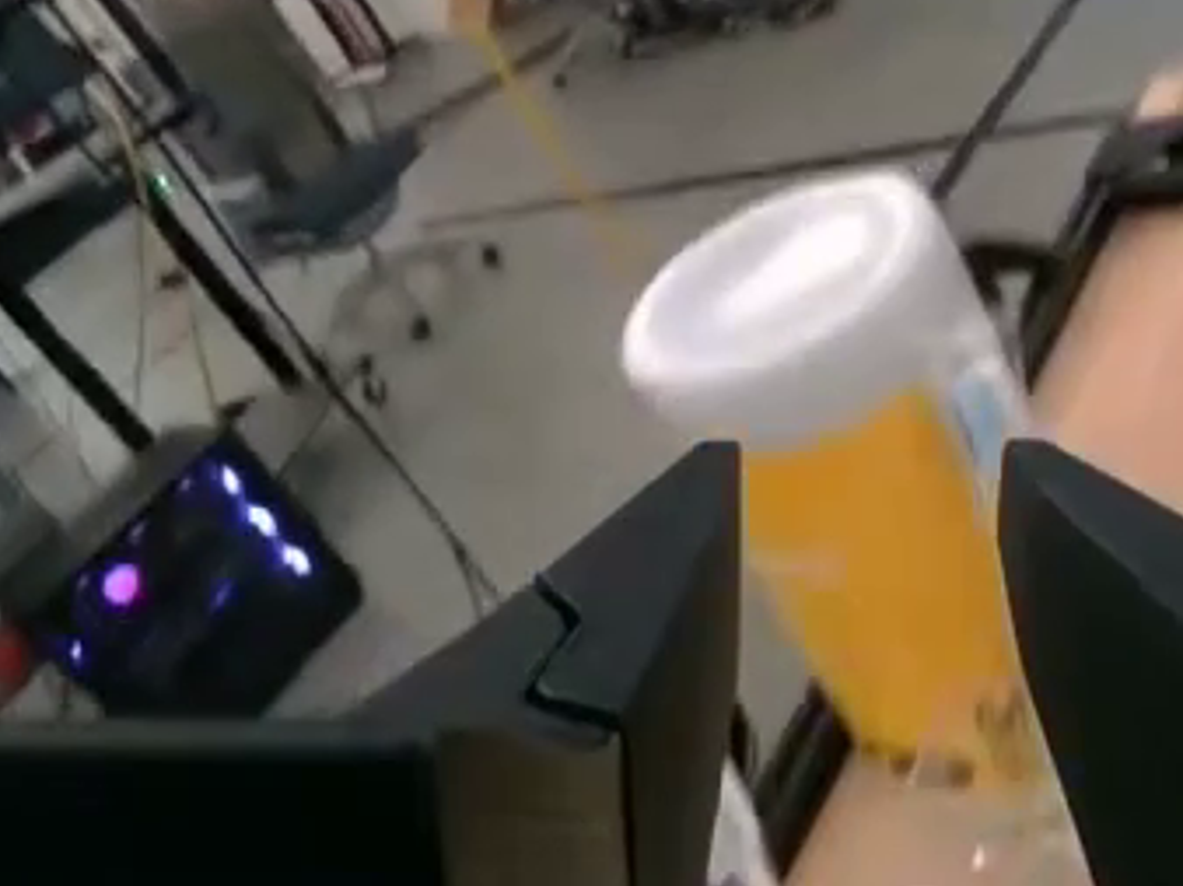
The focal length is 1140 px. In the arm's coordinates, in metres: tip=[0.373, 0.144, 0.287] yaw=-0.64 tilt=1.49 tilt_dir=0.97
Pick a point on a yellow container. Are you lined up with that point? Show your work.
Yellow container: pixel (880, 513)
Spot straight below the gripper: below the image
Error right in the image ≈ -0.037 m
Error up in the image ≈ 0.176 m
Image right, in the arm's axes = (cos(yaw), sin(yaw)) = (cos(-0.64), sin(-0.64)) = (0.802, -0.597)
Image up, in the arm's axes = (-sin(yaw), cos(yaw)) = (0.597, 0.802)
Move = error right × image right + error up × image up = -0.037 × (0.802, -0.597) + 0.176 × (0.597, 0.802) = (0.075, 0.163) m
Goal = tip + move = (0.373, 0.144) + (0.075, 0.163) = (0.448, 0.307) m
Distance to move = √(0.075² + 0.163²) = 0.179 m
Lined up (within 0.02 m)? 0.179 ≥ 0.02, so no
